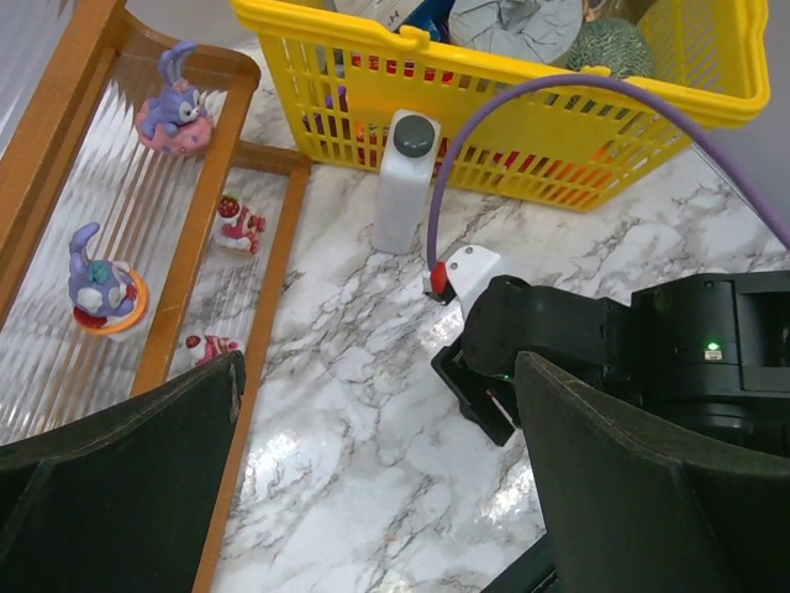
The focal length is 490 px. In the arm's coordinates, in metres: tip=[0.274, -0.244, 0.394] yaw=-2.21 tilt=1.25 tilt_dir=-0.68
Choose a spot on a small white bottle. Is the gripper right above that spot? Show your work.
Small white bottle: pixel (412, 141)
Spot straight below the gripper: (347, 451)
Offset right in the picture: about 0.041 m
Offset up in the picture: about 0.241 m
Picture right, in the arm's axes = (cos(yaw), sin(yaw)) = (cos(-2.21), sin(-2.21)) = (-0.597, -0.803)
Picture up, in the arm's axes = (-sin(yaw), cos(yaw)) = (0.803, -0.597)
Move = offset right * picture right + offset up * picture up = 0.041 * (-0.597, -0.803) + 0.241 * (0.803, -0.597) = (0.169, -0.177) m
Target = tip + move = (0.274, -0.244) + (0.169, -0.177) = (0.443, -0.421) m
Length of the move = sqrt(0.169^2 + (-0.177)^2) = 0.245 m
Lined up (within 0.02 m)? 0.245 >= 0.02, so no
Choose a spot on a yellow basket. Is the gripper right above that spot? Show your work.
Yellow basket: pixel (569, 147)
Spot straight below the gripper: (347, 451)
Offset right in the picture: about 0.207 m
Offset up in the picture: about 0.283 m
Picture right, in the arm's axes = (cos(yaw), sin(yaw)) = (cos(-2.21), sin(-2.21)) = (-0.597, -0.803)
Picture up, in the arm's axes = (-sin(yaw), cos(yaw)) = (0.803, -0.597)
Move = offset right * picture right + offset up * picture up = 0.207 * (-0.597, -0.803) + 0.283 * (0.803, -0.597) = (0.104, -0.335) m
Target = tip + move = (0.274, -0.244) + (0.104, -0.335) = (0.378, -0.579) m
Length of the move = sqrt(0.104^2 + (-0.335)^2) = 0.351 m
Lined up (within 0.02 m)? 0.351 >= 0.02, so no
